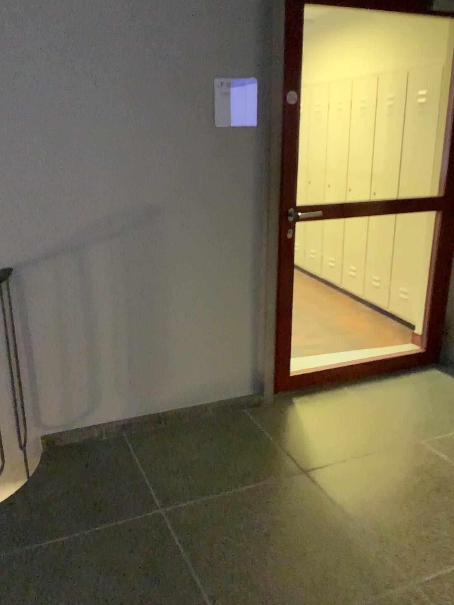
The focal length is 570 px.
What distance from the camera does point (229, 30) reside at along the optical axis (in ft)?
8.52

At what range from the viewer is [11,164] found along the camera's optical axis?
239 cm

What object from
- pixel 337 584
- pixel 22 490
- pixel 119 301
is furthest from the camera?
pixel 119 301

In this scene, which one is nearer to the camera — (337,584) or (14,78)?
(337,584)

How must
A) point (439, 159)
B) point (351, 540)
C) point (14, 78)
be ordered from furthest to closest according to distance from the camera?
1. point (439, 159)
2. point (14, 78)
3. point (351, 540)

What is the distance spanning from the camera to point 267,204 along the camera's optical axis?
9.43 feet

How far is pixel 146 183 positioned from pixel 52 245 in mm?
511

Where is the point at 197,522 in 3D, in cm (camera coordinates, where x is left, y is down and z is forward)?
(12, 87, 224)

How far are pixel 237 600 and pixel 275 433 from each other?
1107 mm

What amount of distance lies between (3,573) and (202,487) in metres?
0.85

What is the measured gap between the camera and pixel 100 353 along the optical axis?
2778mm

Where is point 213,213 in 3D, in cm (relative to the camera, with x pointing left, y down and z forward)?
(7, -44, 281)

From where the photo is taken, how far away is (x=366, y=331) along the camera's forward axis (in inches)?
172

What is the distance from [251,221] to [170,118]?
0.65 m

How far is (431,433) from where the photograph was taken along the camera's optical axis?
2.88 metres

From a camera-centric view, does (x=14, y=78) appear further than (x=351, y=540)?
Yes

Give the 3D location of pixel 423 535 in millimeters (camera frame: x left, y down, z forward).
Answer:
(-747, 887, 2152)

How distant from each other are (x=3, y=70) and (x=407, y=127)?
2897 mm

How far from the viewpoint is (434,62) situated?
387cm

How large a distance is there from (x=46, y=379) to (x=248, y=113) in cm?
159

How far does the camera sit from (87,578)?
1965 mm

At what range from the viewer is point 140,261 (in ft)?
8.95
